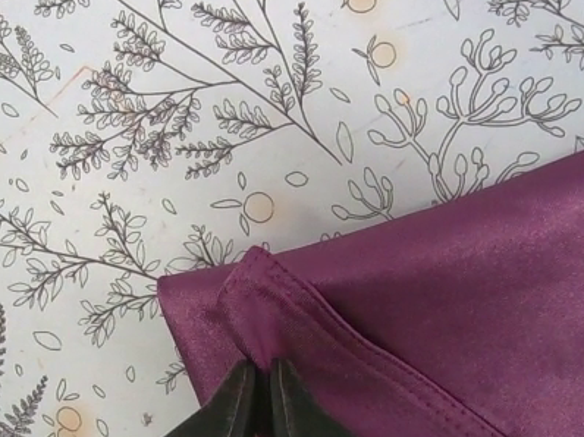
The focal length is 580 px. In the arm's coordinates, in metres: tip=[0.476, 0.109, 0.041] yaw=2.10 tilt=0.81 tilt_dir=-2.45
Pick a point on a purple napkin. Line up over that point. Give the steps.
Purple napkin: pixel (539, 321)
Going straight down, the gripper lands at: (278, 355)
Gap right in the picture ≈ 0.072 m
Gap up in the picture ≈ 0.011 m
Picture right, in the arm's axes = (cos(yaw), sin(yaw)) = (cos(2.10), sin(2.10)) = (-0.505, 0.863)
Picture up, in the arm's axes = (-sin(yaw), cos(yaw)) = (-0.863, -0.505)
Move = gap right × picture right + gap up × picture up = 0.072 × (-0.505, 0.863) + 0.011 × (-0.863, -0.505) = (-0.046, 0.057) m
New position = tip + move = (0.476, 0.109) + (-0.046, 0.057) = (0.430, 0.166) m
Distance to move = √((-0.046)² + 0.057²) = 0.073 m
Lined up before the move (within 0.02 m)? 0.073 ≥ 0.02, so no
